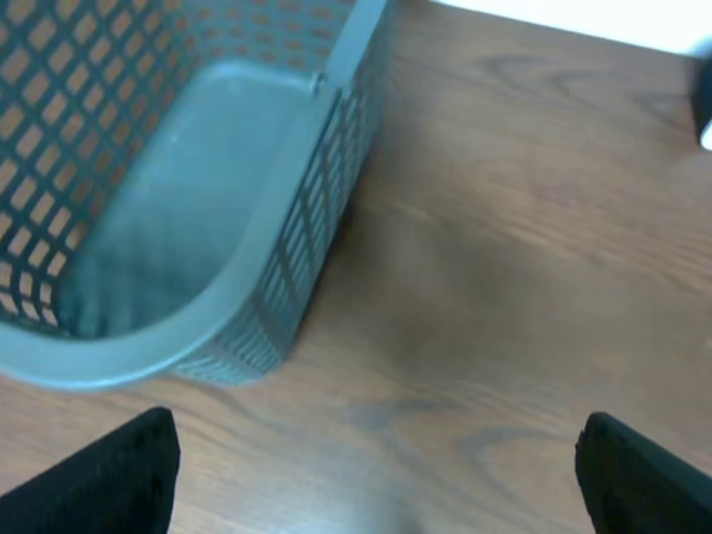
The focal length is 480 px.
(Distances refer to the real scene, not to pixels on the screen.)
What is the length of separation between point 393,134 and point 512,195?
158mm

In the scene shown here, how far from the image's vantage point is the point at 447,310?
0.480m

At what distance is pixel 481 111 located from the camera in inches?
23.01

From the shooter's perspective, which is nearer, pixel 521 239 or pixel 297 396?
pixel 297 396

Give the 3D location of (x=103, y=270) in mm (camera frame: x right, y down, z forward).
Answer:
(-260, 4, 511)

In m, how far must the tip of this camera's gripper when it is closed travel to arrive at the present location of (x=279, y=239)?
0.160

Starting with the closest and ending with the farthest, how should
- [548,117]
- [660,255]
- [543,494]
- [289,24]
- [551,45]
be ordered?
[543,494] → [660,255] → [289,24] → [548,117] → [551,45]

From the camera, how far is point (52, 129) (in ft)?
1.485

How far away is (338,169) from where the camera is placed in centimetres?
38.8

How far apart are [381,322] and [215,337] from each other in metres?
0.289

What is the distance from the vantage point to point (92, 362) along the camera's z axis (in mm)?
192

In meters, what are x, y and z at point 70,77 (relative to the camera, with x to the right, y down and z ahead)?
(-0.263, -0.175, 0.457)

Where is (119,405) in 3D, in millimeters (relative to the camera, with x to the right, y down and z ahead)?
(-219, 129, 458)

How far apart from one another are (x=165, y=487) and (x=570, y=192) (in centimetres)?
53.6

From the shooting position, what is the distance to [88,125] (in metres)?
0.487

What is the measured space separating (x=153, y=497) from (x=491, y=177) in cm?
51.7

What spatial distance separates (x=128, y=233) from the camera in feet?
1.730

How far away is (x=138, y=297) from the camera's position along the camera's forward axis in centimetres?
49.7

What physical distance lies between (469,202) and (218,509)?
388 millimetres

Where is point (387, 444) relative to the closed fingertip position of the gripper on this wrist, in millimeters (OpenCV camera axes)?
(25, 126, 337)

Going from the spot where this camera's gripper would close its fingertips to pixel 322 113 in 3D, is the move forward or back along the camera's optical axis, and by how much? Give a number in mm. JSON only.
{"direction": "forward", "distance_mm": 160}

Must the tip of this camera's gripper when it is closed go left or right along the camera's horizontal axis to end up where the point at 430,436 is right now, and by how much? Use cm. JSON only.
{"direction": "right", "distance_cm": 6.4}

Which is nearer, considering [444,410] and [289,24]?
[444,410]

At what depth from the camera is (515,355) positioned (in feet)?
1.503

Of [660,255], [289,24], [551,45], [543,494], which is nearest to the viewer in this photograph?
[543,494]

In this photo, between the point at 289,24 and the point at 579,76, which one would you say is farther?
the point at 579,76
